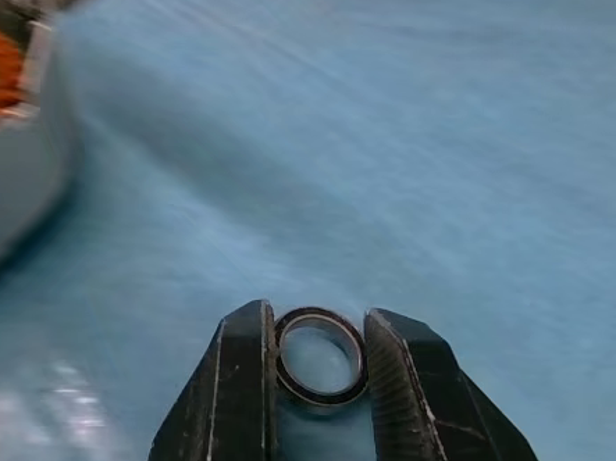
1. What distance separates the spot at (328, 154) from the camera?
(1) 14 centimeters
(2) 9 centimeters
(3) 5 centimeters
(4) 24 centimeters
1
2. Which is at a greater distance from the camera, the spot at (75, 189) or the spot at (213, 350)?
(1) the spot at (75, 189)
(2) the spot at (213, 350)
1
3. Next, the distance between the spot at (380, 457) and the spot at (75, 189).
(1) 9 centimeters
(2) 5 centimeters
1
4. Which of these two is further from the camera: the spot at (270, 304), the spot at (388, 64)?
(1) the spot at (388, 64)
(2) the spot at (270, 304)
1
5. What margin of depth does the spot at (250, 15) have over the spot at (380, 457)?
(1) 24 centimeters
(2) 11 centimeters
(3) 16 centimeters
2
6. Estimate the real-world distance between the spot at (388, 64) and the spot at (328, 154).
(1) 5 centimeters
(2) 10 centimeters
1
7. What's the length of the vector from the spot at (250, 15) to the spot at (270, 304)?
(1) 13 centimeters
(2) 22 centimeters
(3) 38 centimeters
1
